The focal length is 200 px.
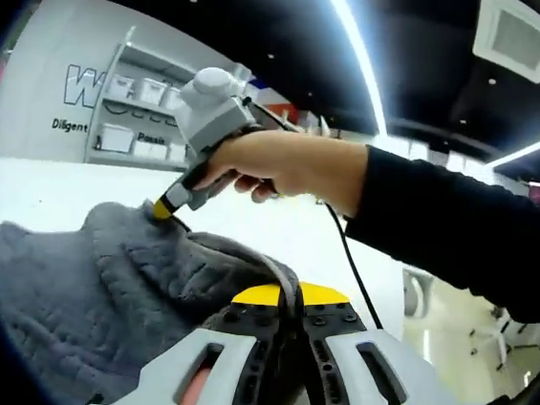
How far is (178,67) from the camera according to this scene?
5.752 ft

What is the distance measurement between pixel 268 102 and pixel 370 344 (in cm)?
455.5

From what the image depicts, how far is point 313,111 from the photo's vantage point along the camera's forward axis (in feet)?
15.91

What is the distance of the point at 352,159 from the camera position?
146 millimetres

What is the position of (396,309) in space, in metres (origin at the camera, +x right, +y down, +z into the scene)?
(0.189, 0.170, 0.238)

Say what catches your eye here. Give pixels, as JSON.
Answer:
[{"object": "back wall", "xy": [64, 79]}]

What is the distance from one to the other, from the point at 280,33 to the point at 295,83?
4.922 ft

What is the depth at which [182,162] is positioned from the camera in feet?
7.73

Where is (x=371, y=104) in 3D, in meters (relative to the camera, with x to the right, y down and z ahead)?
(2.155, -2.111, 3.640)

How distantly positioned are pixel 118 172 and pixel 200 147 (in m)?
0.77

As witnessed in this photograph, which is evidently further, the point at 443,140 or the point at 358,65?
the point at 443,140

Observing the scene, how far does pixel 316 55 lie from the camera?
250.5 centimetres

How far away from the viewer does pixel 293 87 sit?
3.74 metres

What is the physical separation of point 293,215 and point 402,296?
0.51 meters

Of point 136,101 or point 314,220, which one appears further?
point 136,101

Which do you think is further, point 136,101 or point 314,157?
point 136,101

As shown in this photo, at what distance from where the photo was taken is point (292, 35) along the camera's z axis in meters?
2.12

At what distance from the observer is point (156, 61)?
1579mm
